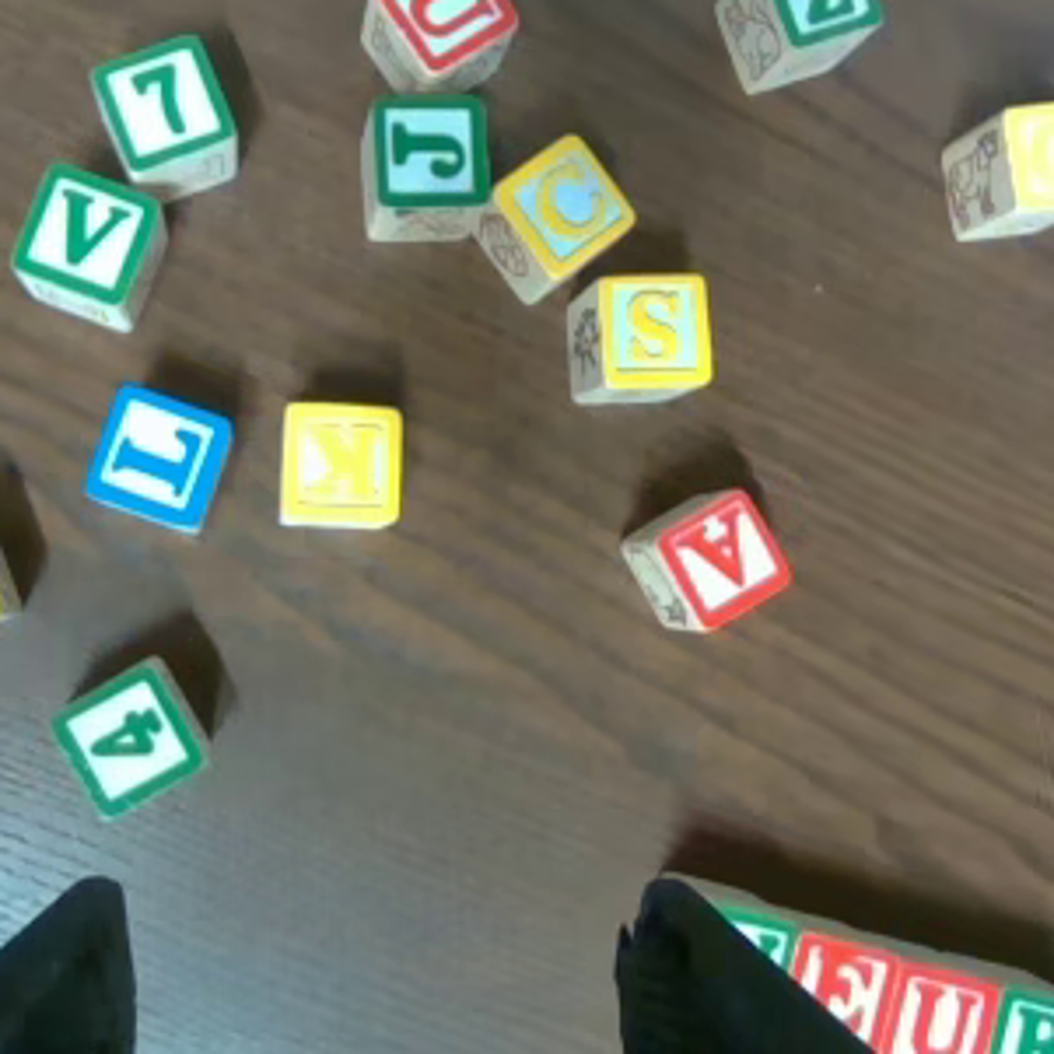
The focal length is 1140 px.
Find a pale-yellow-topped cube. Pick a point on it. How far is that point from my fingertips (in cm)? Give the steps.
Where the fingertips would meet: at (357, 946), depth ≈ 9.5 cm
Pale-yellow-topped cube: at (341, 435), depth ≈ 29.3 cm
Forward = object depth - fingertip depth = 29.3 - 9.5 = 19.8 cm
Right of the fingertips ≈ -0.6 cm
Down from the fingertips ≈ -6.1 cm
Total distance = √(forward² + right² + down²) = √(19.8² + (-0.6)² + (-6.1)²) = 20.7 cm
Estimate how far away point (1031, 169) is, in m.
0.317
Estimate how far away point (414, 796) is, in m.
0.323
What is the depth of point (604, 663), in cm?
33.0
